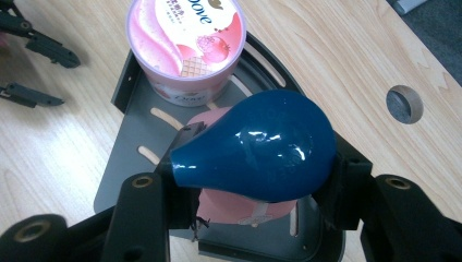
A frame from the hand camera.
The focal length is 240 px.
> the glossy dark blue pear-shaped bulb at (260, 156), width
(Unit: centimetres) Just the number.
3.4
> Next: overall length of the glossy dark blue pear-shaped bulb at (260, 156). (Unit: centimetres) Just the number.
5.0
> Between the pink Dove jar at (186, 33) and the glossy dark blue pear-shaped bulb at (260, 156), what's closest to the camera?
glossy dark blue pear-shaped bulb
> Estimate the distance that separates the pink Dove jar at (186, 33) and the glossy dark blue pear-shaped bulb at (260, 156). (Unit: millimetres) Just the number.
150
